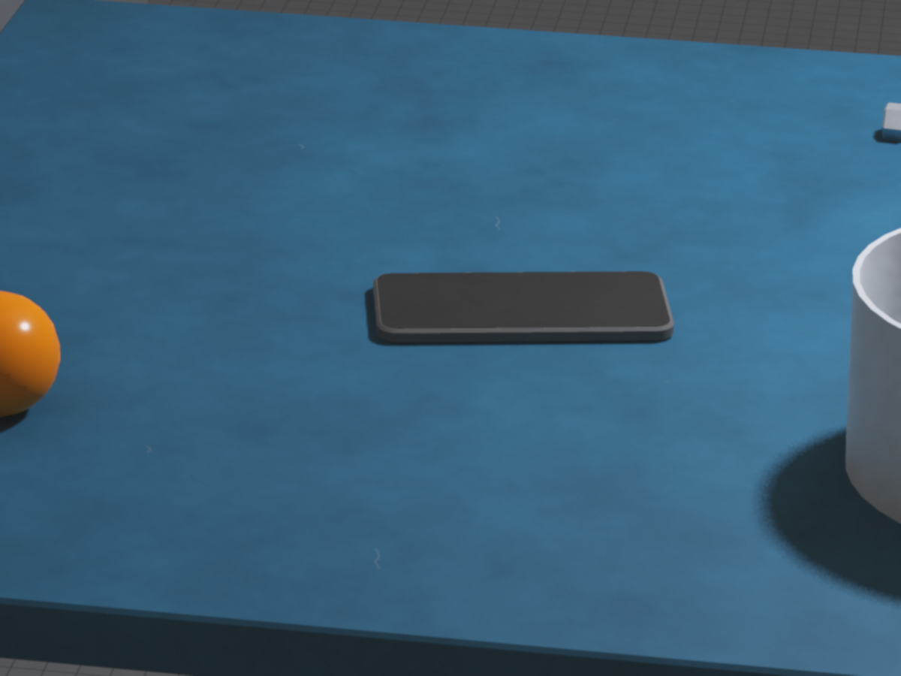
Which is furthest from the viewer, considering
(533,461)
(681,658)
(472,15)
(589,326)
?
(472,15)

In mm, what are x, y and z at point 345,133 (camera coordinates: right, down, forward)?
(-59, -115, 2088)

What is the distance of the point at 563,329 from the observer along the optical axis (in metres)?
1.83

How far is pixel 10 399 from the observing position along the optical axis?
1.73 metres

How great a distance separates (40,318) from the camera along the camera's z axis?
1737 millimetres

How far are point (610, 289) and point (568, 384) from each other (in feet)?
0.32

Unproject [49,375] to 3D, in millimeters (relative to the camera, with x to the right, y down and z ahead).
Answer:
(-188, 17, 1738)

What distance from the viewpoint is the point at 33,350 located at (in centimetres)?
172.6

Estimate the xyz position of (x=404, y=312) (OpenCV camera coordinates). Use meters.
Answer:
(-0.023, -0.013, 1.849)

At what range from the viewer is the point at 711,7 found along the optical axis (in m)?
4.98

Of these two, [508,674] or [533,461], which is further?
[533,461]

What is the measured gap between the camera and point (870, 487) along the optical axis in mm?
1684

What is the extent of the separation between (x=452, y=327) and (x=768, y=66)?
0.44 m

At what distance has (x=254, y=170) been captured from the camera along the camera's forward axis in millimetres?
2035

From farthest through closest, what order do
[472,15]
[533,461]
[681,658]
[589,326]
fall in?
1. [472,15]
2. [589,326]
3. [533,461]
4. [681,658]

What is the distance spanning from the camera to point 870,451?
5.503 ft

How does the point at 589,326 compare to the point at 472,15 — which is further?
the point at 472,15

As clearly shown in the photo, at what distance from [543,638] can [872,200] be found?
523mm

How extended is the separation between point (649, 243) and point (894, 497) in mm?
324

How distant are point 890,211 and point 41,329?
0.51 metres

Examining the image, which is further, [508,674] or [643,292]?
[643,292]

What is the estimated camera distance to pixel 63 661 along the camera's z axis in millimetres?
1599

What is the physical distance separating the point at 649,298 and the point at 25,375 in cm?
33.4
